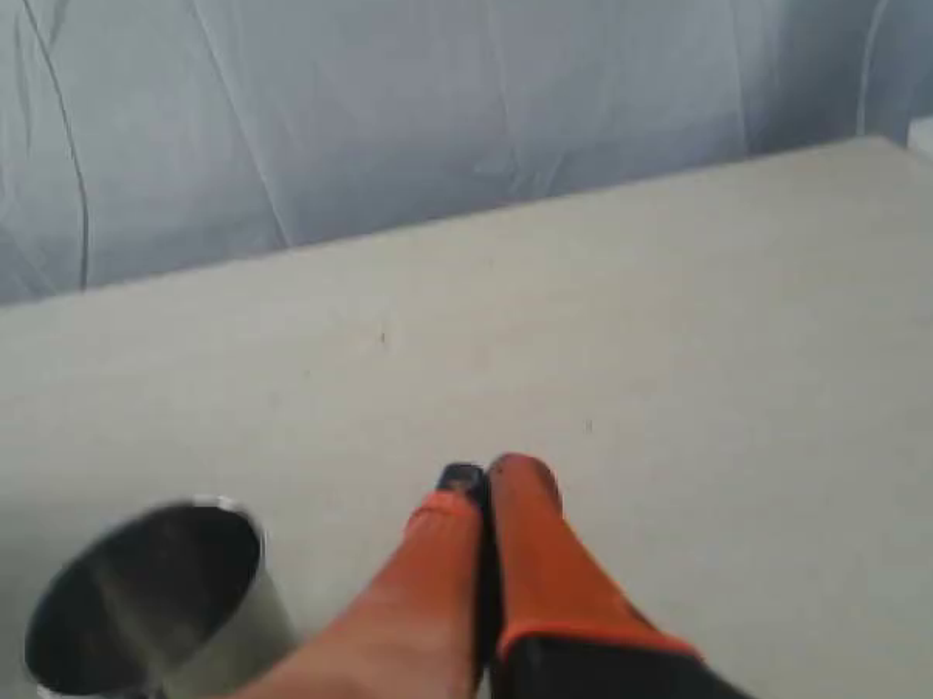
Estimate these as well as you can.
Determine how far the end effector tips are from the steel mug at (149, 603). (Unit: inches)
approx. 9.8 inches
